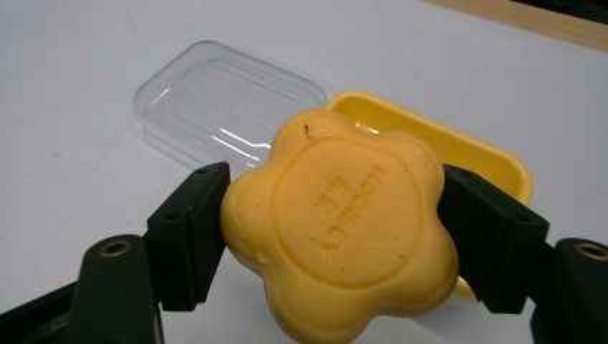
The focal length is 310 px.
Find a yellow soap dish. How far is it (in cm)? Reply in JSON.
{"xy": [459, 146], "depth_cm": 19.2}
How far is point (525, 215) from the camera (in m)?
0.068
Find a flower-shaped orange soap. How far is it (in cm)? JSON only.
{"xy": [337, 230], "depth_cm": 7.1}
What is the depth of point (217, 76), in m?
0.268
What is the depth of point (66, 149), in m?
0.228
